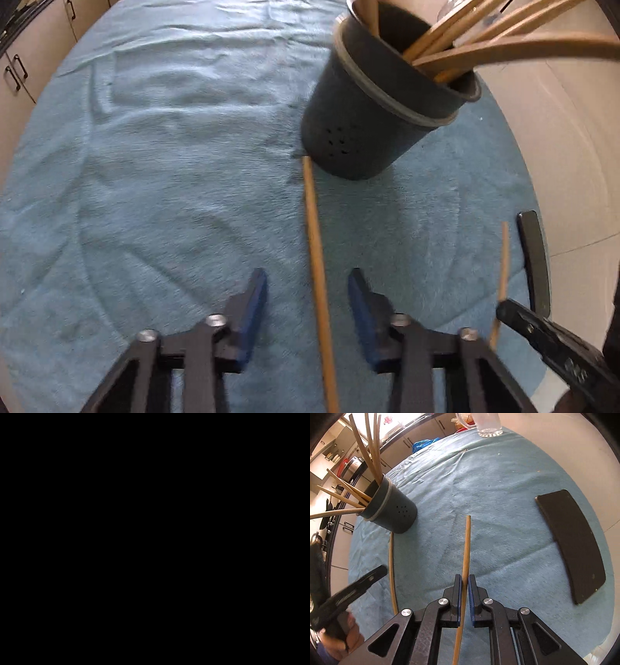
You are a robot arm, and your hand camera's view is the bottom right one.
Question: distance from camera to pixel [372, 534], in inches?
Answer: Estimated at 10.4 inches.

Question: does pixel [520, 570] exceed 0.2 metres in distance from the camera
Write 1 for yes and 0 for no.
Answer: 0

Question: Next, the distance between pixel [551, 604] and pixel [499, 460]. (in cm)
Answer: Estimated: 26.3 centimetres.

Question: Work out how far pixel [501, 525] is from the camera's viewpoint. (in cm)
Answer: Roughly 15.5 centimetres.

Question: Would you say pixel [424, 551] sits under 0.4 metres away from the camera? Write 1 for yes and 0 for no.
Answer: 1

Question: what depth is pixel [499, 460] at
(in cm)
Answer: Around 18.8 centimetres.

